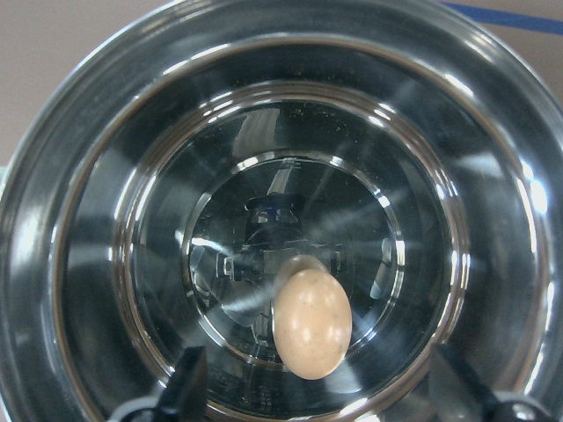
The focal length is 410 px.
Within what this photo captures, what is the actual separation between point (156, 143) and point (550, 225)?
18.4 centimetres

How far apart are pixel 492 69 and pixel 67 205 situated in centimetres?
17.7

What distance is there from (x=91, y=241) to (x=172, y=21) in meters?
0.100

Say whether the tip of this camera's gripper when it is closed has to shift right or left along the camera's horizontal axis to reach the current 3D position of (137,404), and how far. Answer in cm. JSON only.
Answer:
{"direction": "left", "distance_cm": 5.3}

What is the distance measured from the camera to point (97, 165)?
16.7cm

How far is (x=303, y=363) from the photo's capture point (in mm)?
196

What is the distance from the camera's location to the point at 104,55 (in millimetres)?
150

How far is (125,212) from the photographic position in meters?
0.206

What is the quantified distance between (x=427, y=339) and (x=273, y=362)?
0.305ft

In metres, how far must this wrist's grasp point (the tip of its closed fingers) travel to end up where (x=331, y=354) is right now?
0.038

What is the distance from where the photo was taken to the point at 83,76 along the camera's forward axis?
14.9 centimetres

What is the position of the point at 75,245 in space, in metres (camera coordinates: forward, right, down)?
(0.171, -0.088, 0.015)

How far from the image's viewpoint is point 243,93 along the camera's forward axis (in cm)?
20.6

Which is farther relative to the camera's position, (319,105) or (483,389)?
(319,105)

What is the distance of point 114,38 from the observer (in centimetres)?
15.0

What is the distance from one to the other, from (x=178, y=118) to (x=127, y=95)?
39 mm

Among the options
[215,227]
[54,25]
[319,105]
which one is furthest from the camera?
[54,25]

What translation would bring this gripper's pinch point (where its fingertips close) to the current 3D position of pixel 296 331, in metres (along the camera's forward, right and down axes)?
(0.034, -0.007, -0.001)

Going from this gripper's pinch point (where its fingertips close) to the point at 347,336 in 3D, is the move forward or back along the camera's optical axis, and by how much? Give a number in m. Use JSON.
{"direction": "forward", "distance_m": 0.040}

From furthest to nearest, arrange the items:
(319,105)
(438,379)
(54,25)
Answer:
1. (54,25)
2. (319,105)
3. (438,379)

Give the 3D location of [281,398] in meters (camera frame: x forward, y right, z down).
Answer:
(0.239, -0.002, 0.111)

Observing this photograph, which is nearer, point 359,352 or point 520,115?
point 520,115

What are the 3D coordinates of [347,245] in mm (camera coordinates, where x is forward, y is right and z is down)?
(255, 39, 22)

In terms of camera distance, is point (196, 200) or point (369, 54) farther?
point (196, 200)

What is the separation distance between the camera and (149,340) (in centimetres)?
22.3

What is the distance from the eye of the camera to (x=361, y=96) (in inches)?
8.36
